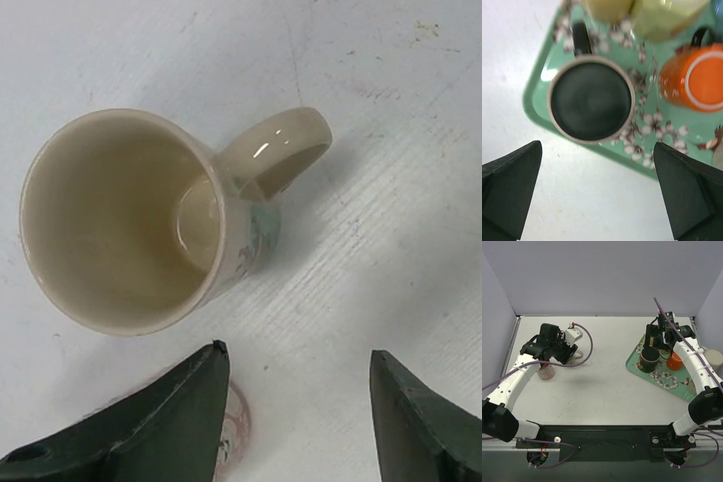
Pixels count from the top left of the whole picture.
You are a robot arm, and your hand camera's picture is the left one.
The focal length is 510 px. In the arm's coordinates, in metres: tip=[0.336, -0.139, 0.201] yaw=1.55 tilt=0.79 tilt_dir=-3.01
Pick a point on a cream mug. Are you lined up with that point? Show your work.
Cream mug: pixel (128, 224)
Where the gripper would land if lowered vertically: (353, 297)
Offset right in the picture ≈ -0.119 m
Offset up in the picture ≈ 0.045 m
Picture right, in the arm's axes = (cos(yaw), sin(yaw)) = (cos(1.55), sin(1.55)) = (0.021, 1.000)
Picture up, in the arm's axes = (-sin(yaw), cos(yaw)) = (-1.000, 0.021)
Move = offset right × picture right + offset up × picture up = -0.119 × (0.021, 1.000) + 0.045 × (-1.000, 0.021) = (-0.047, -0.118) m
New position = tip + move = (0.336, -0.139) + (-0.047, -0.118) = (0.289, -0.257) m
Length of the move = √((-0.047)² + (-0.118)²) = 0.127 m
Lined up (within 0.02 m)? 0.127 ≥ 0.02, so no
